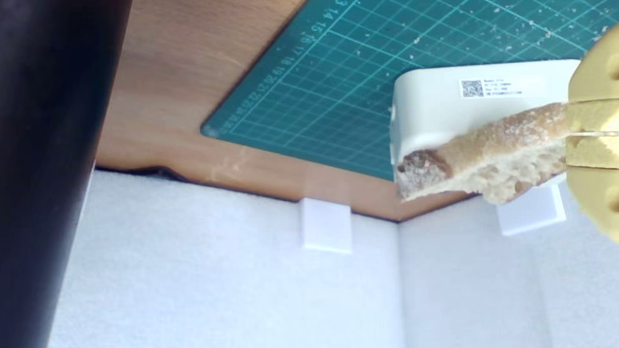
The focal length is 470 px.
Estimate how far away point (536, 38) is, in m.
0.316
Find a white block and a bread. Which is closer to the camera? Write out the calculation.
White block: pixel (324, 215), depth ≈ 63.2 cm
Bread: pixel (456, 168), depth ≈ 31.0 cm
Comparison: 31.0 < 63.2
Answer: bread
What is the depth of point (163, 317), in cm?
49.7
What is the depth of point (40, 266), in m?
0.143
